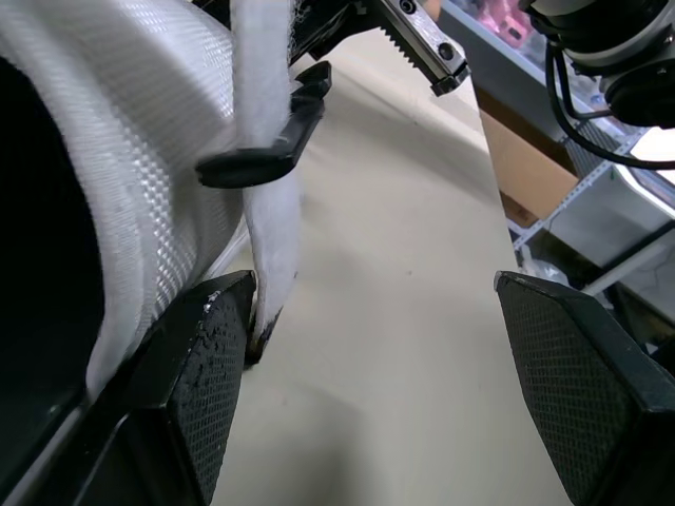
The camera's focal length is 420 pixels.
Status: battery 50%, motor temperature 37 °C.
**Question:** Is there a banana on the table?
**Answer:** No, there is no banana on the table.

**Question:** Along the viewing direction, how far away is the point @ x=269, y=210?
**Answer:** ~7.5 centimeters

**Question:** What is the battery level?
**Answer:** The battery level is 50%.

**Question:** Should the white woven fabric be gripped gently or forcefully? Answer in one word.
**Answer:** Gently

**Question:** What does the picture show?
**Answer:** A gripper with black textured fingers is beside white woven fabric over a pale tabletop, with other robotic hardware and storage shelves behind.

